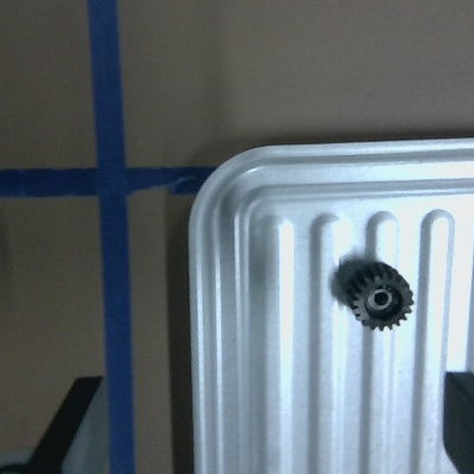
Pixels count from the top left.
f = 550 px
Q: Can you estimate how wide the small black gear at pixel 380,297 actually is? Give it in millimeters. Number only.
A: 23
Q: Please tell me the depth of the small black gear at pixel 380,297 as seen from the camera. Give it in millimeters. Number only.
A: 195
